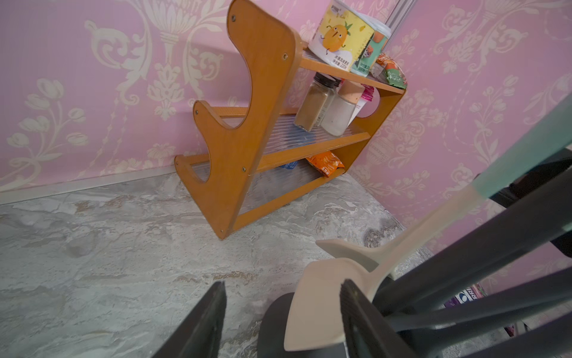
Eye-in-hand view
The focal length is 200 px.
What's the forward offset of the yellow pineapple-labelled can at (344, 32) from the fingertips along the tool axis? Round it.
10 in
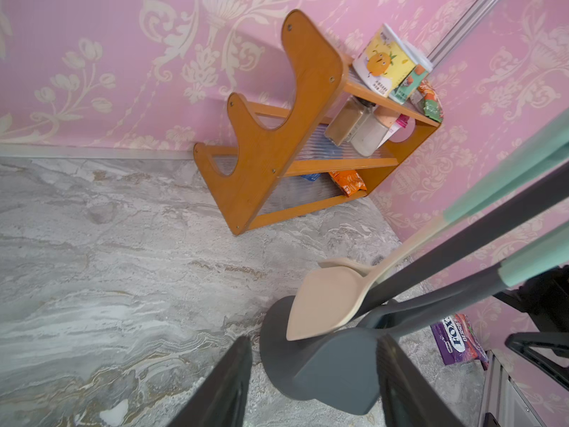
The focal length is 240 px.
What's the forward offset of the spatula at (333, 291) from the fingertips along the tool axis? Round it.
6 in
